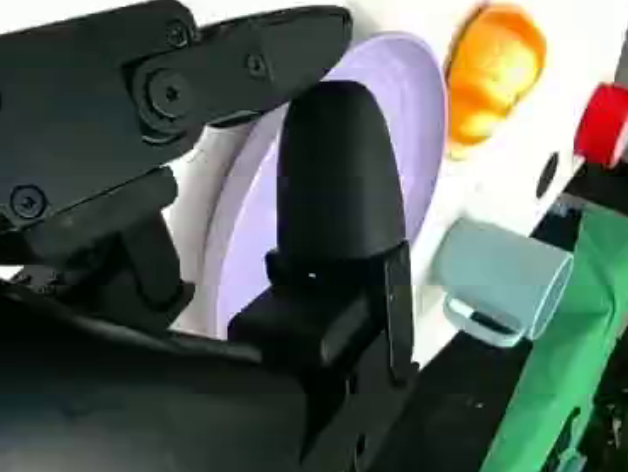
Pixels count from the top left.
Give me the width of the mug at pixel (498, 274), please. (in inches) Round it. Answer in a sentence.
Side to side, the width of the mug at pixel (498, 274) is about 4 inches.
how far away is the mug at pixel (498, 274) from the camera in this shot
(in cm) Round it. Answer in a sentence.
Measured from the camera, the mug at pixel (498, 274) is 54 centimetres away.
